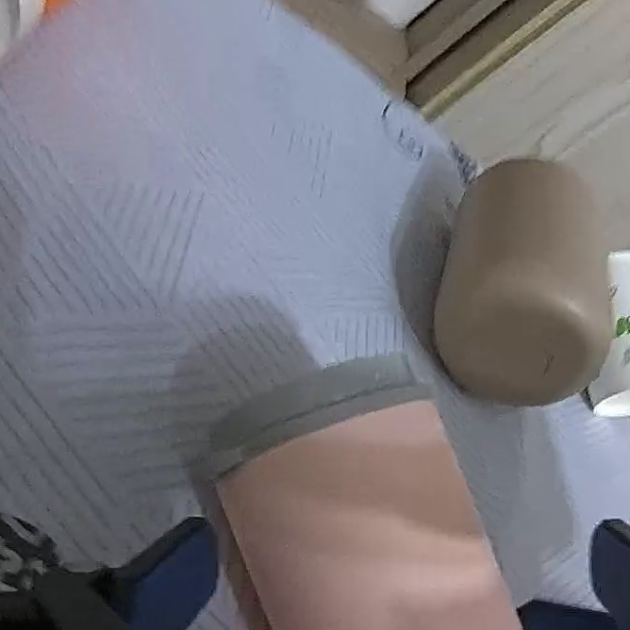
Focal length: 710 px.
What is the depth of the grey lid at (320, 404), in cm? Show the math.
Physical size ≈ 5.1 cm
Opposite edges: (209, 446), (412, 370)
Apparent size = √((412 − 209)² + (446 − 370)²) = 217 px
Depth = focal length × physical size / apparent size = 710 × 5.1 / 217 = 16.7 cm
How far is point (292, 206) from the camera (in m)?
0.268
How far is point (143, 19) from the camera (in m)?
0.249
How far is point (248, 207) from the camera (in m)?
0.249
